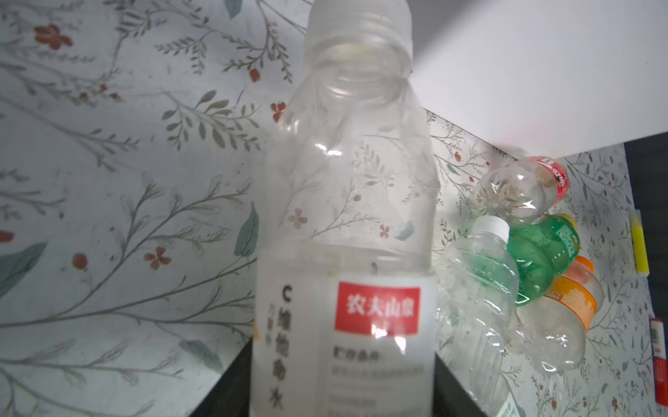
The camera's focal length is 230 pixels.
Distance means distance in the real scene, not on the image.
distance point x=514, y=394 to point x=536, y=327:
8.9cm
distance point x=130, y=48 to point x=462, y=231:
31.5cm
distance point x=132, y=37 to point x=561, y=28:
28.2cm
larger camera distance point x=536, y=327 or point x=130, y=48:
point x=536, y=327
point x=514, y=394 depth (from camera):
25.9cm
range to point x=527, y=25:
16.1cm
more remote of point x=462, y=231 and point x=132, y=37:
point x=462, y=231
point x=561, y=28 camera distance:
15.9cm
